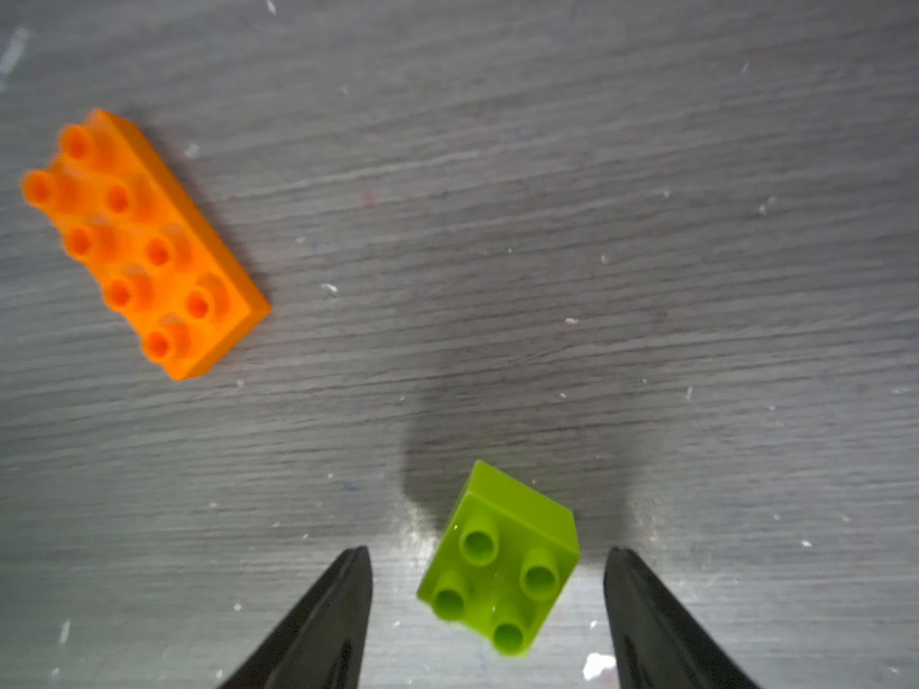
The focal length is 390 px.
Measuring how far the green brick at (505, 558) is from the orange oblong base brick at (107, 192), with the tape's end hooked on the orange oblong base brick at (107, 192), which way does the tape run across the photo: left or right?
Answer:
Right.
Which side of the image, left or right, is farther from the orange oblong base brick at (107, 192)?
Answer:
Right.
